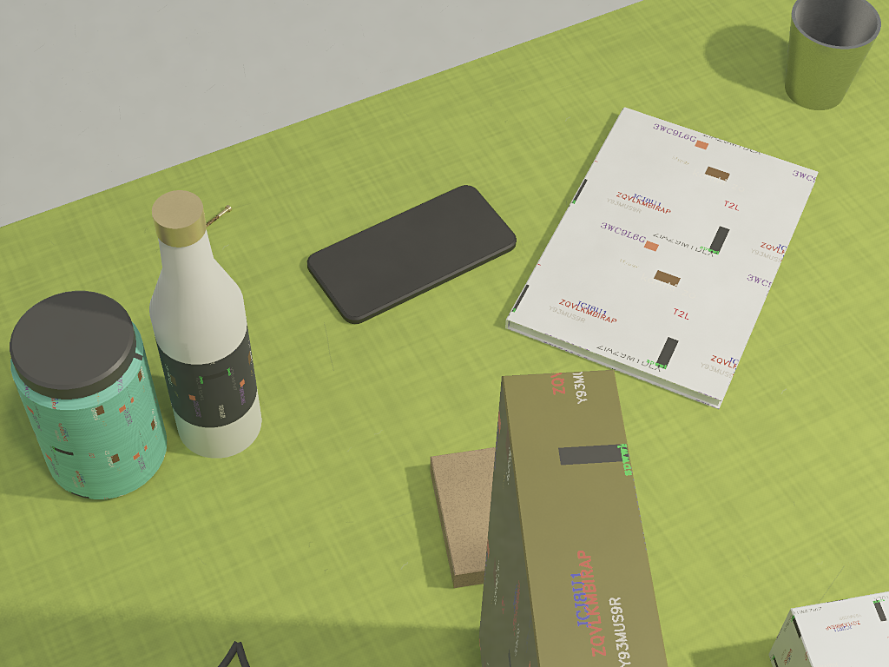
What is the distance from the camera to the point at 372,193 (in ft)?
3.83

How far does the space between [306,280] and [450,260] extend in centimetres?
11.2

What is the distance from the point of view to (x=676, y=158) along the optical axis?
3.873 feet

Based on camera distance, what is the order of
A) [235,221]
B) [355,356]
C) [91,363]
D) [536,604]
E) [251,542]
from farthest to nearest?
1. [235,221]
2. [355,356]
3. [251,542]
4. [91,363]
5. [536,604]

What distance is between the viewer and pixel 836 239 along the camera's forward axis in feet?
3.77

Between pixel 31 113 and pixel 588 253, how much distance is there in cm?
152.3

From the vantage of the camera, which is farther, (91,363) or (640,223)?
(640,223)

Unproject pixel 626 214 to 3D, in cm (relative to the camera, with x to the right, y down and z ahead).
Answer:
(14.4, -9.4, 114.3)

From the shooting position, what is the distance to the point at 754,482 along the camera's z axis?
101.3 cm

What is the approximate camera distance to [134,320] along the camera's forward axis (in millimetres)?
1087

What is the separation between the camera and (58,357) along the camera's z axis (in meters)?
0.90

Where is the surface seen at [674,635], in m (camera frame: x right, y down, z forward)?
(0.150, 0.197, 0.944)

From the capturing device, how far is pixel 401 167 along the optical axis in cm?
118.5

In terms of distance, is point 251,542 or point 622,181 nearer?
point 251,542

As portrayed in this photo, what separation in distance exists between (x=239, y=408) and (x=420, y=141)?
0.33 m

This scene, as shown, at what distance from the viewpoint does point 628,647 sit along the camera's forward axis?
2.020ft

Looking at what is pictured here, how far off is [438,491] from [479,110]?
0.39 m
